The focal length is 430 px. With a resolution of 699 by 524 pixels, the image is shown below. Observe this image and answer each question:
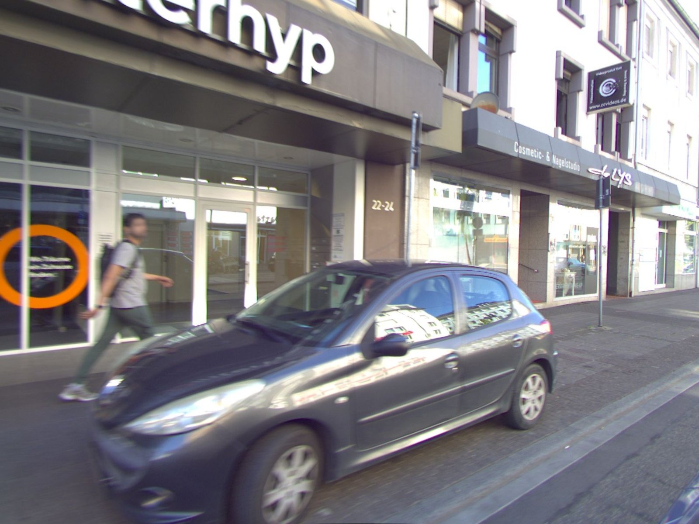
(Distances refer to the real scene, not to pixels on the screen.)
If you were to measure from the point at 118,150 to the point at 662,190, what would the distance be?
46.5ft

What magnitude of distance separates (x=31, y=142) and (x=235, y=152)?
9.42 feet

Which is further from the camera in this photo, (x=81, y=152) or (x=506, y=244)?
(x=506, y=244)

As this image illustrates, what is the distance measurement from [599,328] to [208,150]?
8215 millimetres

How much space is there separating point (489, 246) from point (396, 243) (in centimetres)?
372

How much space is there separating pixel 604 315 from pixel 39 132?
11.7 metres

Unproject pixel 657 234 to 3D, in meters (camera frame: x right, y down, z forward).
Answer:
(13.88, -1.21, 19.06)

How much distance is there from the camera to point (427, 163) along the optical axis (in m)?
8.41

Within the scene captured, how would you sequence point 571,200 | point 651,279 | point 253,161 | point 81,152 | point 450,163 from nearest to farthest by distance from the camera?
point 81,152
point 253,161
point 450,163
point 571,200
point 651,279

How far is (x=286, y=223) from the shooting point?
1092 cm

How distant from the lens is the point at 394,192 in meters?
8.04

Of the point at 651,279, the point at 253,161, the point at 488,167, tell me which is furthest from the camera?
the point at 651,279

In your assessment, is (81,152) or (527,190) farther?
(527,190)

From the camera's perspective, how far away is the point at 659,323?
9335mm

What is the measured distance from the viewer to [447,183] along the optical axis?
957 centimetres

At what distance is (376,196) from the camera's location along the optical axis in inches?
305

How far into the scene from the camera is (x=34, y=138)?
6.20m

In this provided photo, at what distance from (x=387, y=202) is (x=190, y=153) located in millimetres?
3462

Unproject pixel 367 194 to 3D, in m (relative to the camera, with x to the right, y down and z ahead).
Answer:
(0.32, -1.16, 7.66)

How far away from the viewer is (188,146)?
716 centimetres

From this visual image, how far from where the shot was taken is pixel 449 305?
170 inches

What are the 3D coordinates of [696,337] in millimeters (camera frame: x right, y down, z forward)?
(6546, 1366, 7960)
